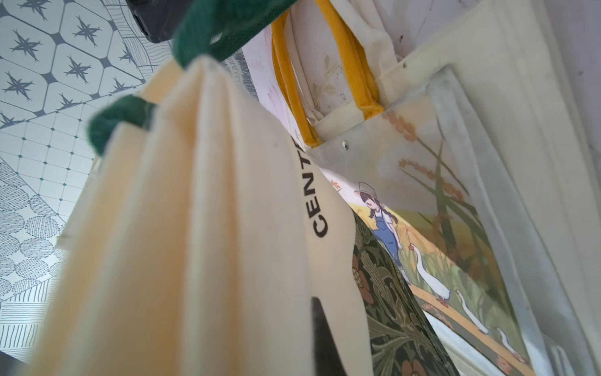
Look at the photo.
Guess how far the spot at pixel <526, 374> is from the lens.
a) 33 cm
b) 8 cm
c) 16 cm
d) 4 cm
c)
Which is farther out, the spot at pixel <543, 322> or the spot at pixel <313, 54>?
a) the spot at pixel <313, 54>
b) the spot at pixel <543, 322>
a)
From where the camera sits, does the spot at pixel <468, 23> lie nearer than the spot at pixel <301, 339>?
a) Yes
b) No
b)
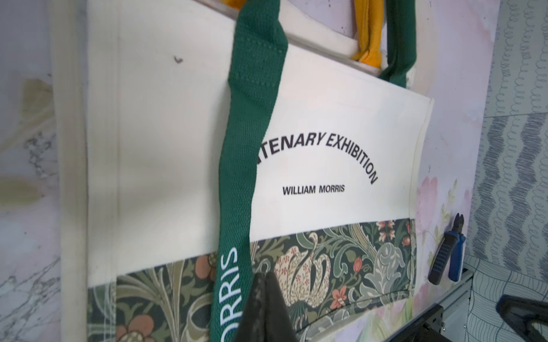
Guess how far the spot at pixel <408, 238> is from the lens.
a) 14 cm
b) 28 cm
b)
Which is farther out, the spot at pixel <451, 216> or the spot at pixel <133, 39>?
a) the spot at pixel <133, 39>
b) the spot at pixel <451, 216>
b)
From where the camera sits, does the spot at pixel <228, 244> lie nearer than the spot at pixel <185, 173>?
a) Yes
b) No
b)
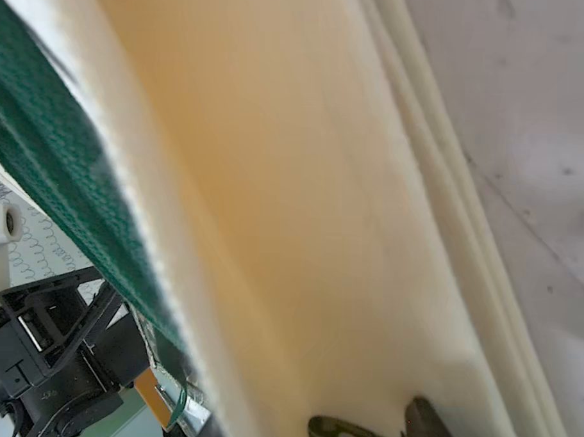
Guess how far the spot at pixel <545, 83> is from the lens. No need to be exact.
6 cm
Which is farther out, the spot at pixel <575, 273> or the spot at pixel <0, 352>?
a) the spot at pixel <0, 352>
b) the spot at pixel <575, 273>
a)
